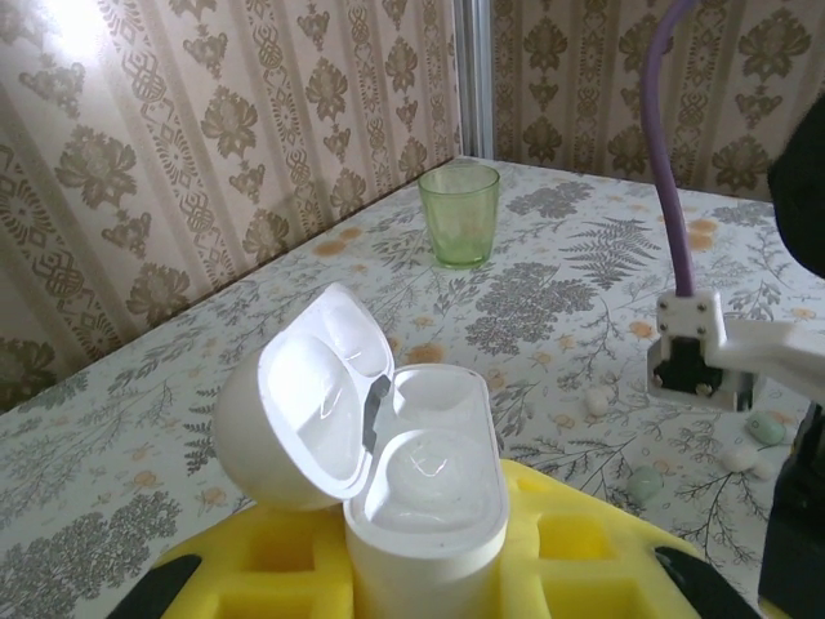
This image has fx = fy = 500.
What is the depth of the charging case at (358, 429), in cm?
6.1
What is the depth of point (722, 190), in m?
0.669
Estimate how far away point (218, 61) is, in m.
0.504
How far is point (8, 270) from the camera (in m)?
0.419
